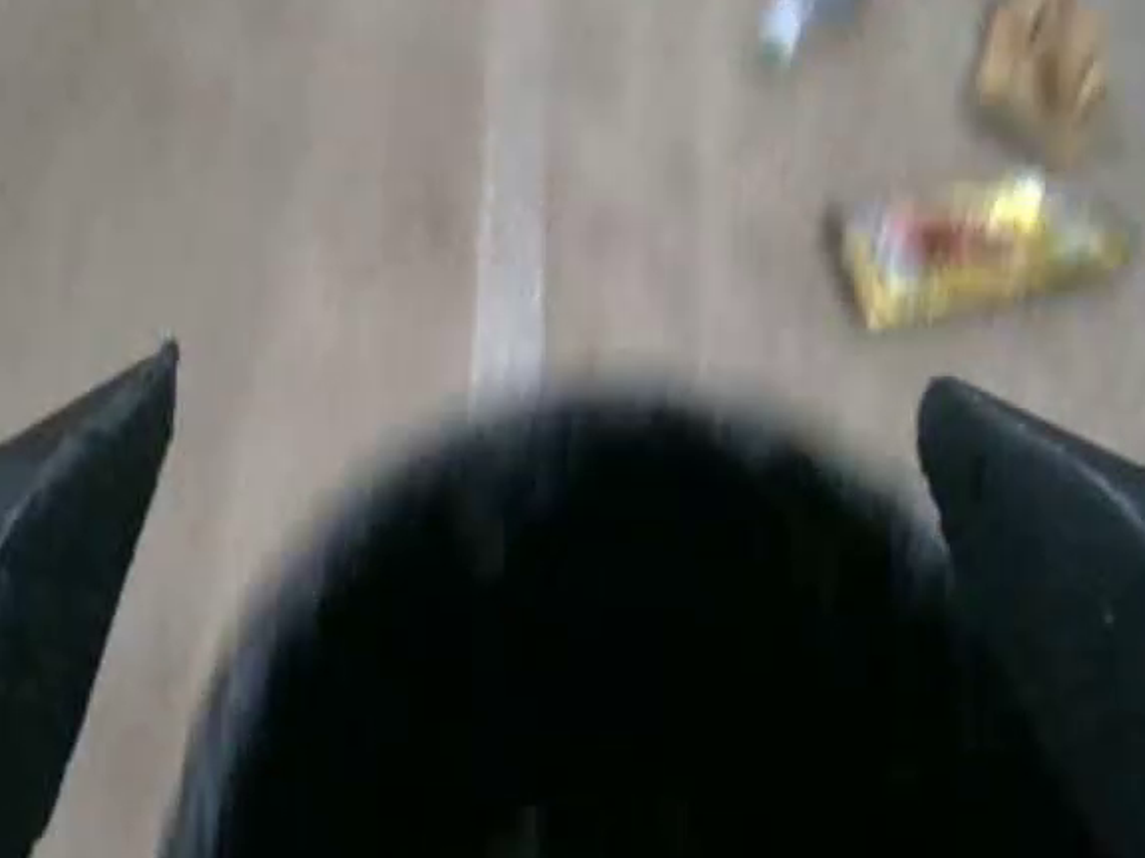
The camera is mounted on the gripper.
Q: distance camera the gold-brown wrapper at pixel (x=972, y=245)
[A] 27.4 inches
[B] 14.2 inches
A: A
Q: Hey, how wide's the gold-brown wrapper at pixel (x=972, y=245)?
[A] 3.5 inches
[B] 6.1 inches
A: A
